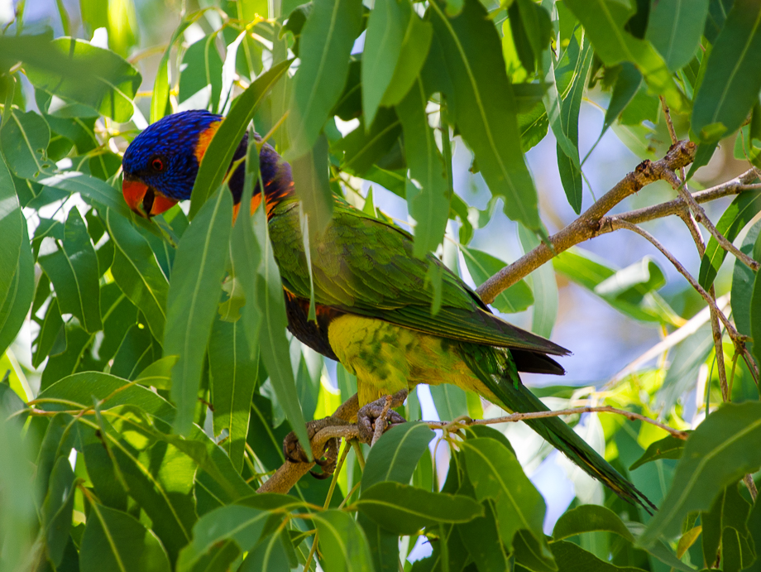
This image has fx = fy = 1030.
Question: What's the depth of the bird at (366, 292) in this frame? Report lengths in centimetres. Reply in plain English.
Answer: The camera is separated from the bird at (366, 292) by 48.4 cm.

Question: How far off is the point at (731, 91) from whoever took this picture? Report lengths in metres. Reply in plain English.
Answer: Seen from the camera, the point at (731, 91) lies at a depth of 0.331 m.

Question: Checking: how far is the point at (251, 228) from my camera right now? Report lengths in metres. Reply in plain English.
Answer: The depth of the point at (251, 228) is 0.341 m.

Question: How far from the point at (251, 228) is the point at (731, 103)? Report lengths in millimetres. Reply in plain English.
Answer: Measured in 3D, the distance from the point at (731, 103) to the point at (251, 228) is 161 mm.

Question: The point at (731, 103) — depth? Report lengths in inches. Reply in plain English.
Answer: The camera sees the point at (731, 103) at a depth of 13.0 in.

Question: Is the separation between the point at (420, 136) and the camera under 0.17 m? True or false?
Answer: False.

